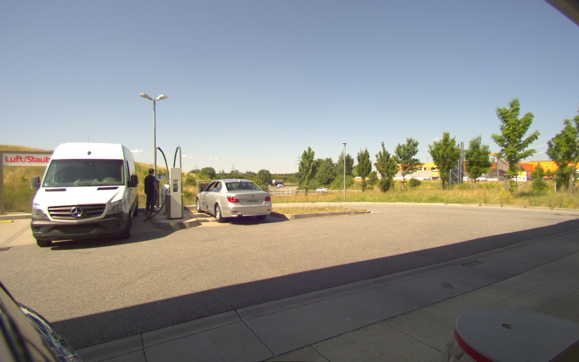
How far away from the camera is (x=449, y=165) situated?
26793 millimetres

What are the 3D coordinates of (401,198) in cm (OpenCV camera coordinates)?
(897, 139, 2310)

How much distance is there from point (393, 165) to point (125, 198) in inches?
1042

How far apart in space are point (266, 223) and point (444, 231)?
5.24 m

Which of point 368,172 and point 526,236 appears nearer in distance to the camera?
point 526,236

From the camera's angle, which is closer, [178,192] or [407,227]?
[407,227]

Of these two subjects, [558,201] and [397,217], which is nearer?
[397,217]

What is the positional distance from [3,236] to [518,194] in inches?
1020

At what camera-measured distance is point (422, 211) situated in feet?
45.3

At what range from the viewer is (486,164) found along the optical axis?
2961cm

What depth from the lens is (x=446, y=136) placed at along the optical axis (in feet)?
87.5

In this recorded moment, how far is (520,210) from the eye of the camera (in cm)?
1366

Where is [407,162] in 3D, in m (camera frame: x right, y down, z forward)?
(13.22, -1.85, 32.50)

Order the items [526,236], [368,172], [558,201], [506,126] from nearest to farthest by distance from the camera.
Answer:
[526,236] → [558,201] → [506,126] → [368,172]

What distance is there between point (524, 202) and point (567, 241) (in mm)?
11388

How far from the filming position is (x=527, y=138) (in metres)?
19.1

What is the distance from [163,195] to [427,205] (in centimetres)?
1491

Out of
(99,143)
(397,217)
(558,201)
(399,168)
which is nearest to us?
(99,143)

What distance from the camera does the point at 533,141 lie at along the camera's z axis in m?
19.0

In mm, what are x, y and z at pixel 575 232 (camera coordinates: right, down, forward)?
(7634, 1345, 7914)

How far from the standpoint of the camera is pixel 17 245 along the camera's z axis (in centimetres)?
714

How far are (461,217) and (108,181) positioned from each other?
11.9 metres

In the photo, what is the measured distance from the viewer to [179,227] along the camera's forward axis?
9.16m
